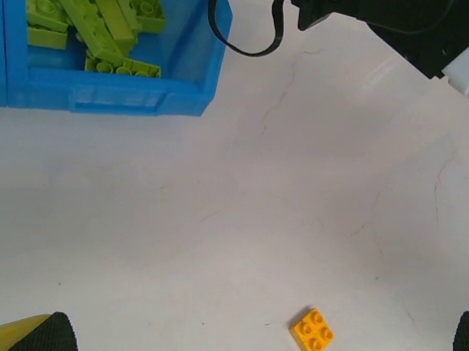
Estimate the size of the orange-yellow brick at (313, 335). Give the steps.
Actual size: about 3.1 cm
Edge pixels: (302, 318), (323, 350)
Size in the image = sqrt((323 - 302)^2 + (350 - 318)^2) = 38 px
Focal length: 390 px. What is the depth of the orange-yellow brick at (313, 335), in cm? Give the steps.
Distance from the camera = focal length * actual size / size in the image = 390 * 3.1 / 38 = 31.8 cm
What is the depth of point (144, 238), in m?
0.31
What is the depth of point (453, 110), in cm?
66.4
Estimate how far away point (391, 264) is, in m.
0.44
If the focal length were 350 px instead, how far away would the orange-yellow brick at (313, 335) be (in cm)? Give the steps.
Distance from the camera = focal length * actual size / size in the image = 350 * 3.1 / 38 = 28.6 cm
